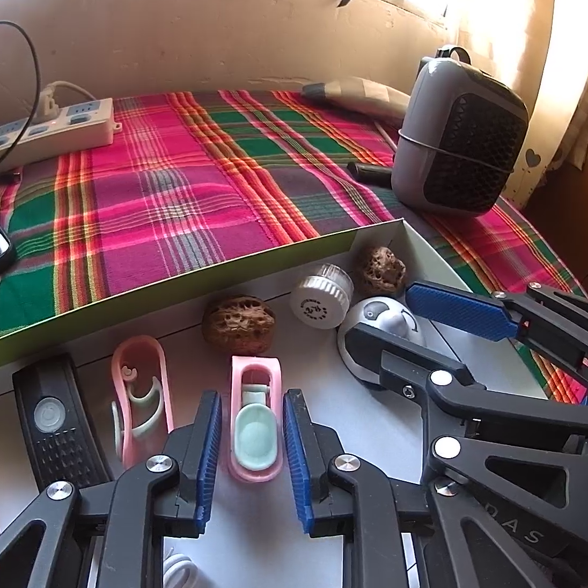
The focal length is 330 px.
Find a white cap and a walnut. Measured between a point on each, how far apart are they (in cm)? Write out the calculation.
White cap: pixel (321, 298), depth: about 14.0 cm
Walnut: pixel (237, 325), depth: about 12.5 cm
Offset in the image plane: about 3.7 cm
Depth offset = 14.0 - 12.5 = 1.5 cm
Total distance = sqrt(offset in the image plane^2 + depth offset^2) = sqrt(3.7^2 + 1.5^2) = 4.0 cm
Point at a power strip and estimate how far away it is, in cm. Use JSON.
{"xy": [85, 126], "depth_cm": 22.5}
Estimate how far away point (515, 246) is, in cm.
24.9
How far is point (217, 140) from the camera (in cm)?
26.7
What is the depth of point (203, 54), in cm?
33.9
